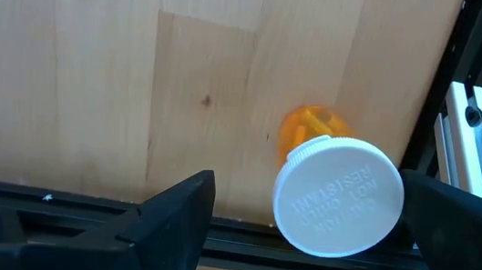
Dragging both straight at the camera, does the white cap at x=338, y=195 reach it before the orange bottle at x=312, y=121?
Yes
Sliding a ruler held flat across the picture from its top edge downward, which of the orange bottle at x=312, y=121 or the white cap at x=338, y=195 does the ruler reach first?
The orange bottle
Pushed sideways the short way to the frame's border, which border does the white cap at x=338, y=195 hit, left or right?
Right
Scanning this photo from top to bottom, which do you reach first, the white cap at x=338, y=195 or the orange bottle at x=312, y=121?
The orange bottle
